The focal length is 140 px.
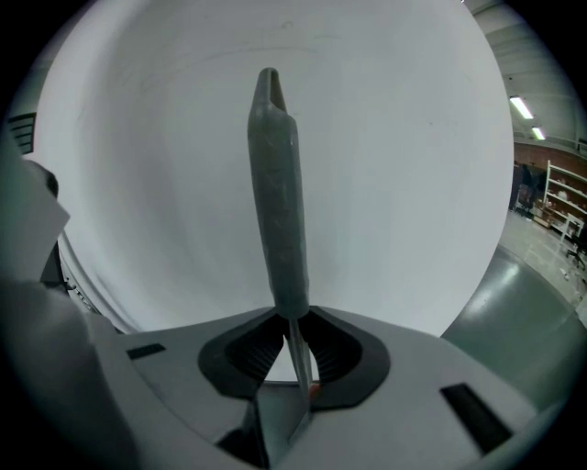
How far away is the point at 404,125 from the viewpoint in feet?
0.487

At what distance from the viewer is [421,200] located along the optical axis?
18.5cm

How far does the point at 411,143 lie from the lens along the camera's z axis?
157 millimetres

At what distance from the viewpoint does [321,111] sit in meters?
0.149
